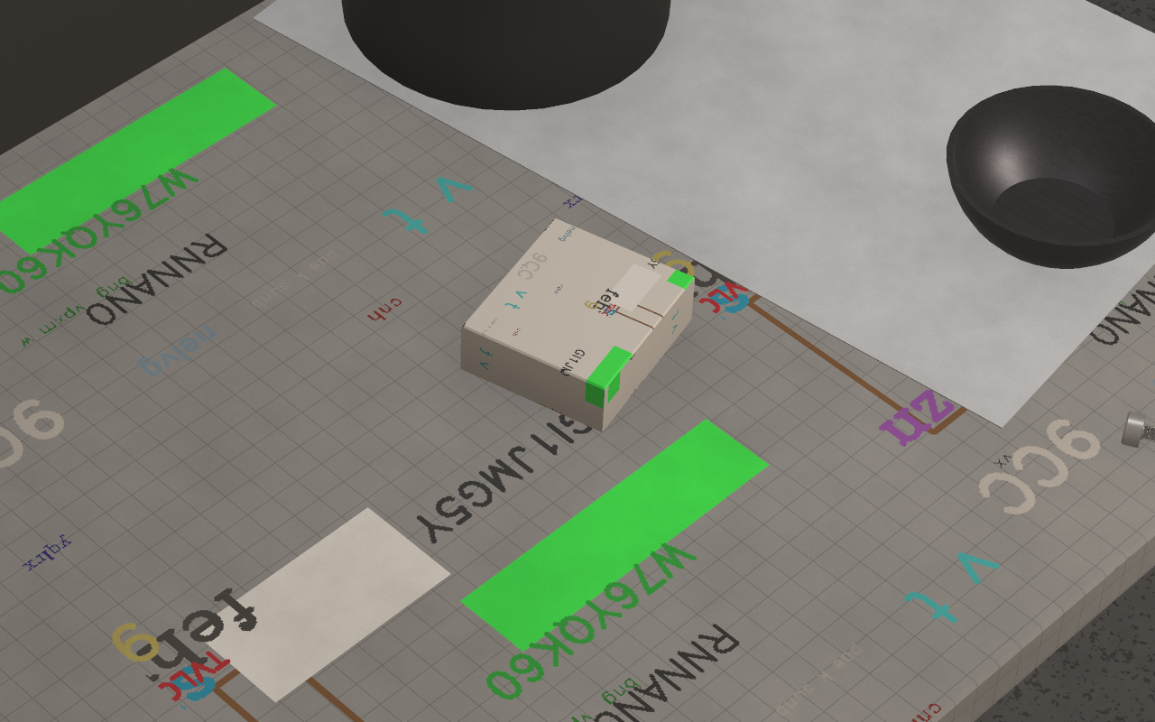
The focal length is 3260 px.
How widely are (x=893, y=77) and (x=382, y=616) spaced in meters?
0.423

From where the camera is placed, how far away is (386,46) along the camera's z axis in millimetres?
1585

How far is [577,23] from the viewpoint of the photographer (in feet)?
5.091

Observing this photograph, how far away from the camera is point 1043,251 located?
1.481 m

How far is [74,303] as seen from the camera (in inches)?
58.43

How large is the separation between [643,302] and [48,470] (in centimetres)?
27.2

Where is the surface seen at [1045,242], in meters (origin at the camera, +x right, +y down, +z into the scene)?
(0.211, -0.054, 1.475)

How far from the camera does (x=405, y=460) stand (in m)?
1.425

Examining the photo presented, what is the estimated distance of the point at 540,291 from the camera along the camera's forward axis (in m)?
1.459

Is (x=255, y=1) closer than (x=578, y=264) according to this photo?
No

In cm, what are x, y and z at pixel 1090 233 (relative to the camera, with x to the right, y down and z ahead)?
(24.1, -6.0, 153.3)

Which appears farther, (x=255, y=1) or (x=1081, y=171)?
(x=255, y=1)

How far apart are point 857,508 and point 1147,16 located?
164.9 cm

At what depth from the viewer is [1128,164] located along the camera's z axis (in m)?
1.544

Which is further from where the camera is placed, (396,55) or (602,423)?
(396,55)

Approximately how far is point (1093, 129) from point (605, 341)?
278mm

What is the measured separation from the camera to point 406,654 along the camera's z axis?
4.429 feet

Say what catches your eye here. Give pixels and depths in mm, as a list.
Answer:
- bowl (1056, 174): 1558 mm
